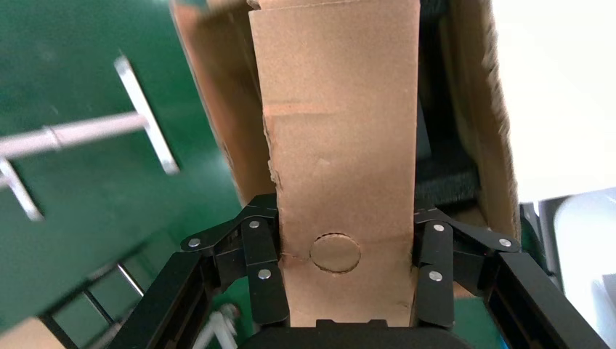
(1) How far is the surface at (120,164) from me, looking through this camera in cm? Reply in plain English.
Solution: It's about 150 centimeters away.
(2) Roughly how much farther back than the surface at (190,169) is the surface at (81,324) in cm? Reply in plain English.
Solution: 54 centimeters, approximately.
(3) Going by depth from the camera, is the surface at (74,147) the nearer one relative to the surface at (170,71)?
Solution: No
(4) Quick one: depth of the surface at (436,77) in cm? Reply in plain English.
Solution: Its depth is about 50 centimeters.
(5) From this vantage point, how far off is the surface at (438,86) in cm? Reply in plain English.
Solution: That's 51 centimeters.
(6) What's the length of the vector from the surface at (74,147) to the surface at (438,86) in cm? Reply in plain English.
Solution: Looks like 169 centimeters.
